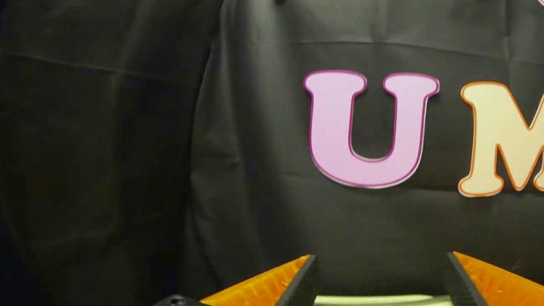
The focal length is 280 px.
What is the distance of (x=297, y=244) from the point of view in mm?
660

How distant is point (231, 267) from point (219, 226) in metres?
0.166

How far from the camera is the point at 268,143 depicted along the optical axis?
25.22 inches

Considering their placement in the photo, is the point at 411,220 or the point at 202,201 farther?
the point at 202,201

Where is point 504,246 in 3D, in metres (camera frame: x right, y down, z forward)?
(0.498, 0.278, 0.422)

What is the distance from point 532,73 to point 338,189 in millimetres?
530

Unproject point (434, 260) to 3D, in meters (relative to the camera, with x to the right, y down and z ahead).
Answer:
(0.350, 0.305, 0.510)

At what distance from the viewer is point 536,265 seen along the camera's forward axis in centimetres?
38.0

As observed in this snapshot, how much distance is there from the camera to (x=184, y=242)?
2.467 feet

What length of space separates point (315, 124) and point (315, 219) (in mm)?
250

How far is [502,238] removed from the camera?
0.422 meters

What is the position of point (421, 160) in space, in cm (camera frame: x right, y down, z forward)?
(29.6, 2.2, 48.3)

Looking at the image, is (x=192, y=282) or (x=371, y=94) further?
(x=192, y=282)

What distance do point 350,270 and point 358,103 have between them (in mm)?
467

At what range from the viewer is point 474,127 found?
1.382 feet

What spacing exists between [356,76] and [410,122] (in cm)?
16.0

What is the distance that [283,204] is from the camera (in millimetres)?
649

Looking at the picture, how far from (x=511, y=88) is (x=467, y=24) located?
0.195 m

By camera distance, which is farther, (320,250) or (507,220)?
(320,250)

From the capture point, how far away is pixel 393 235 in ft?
1.775

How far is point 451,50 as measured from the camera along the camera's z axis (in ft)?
1.405
